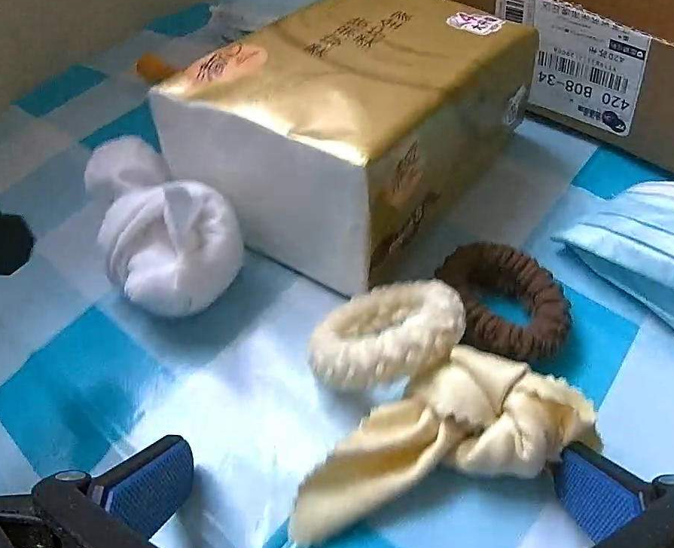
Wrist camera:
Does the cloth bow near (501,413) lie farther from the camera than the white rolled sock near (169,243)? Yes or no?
No

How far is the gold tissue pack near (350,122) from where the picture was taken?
Approx. 16.2 cm

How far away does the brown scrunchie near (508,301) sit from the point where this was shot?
Approx. 19.0 cm

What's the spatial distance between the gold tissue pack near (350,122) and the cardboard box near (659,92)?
Approx. 15.5 cm

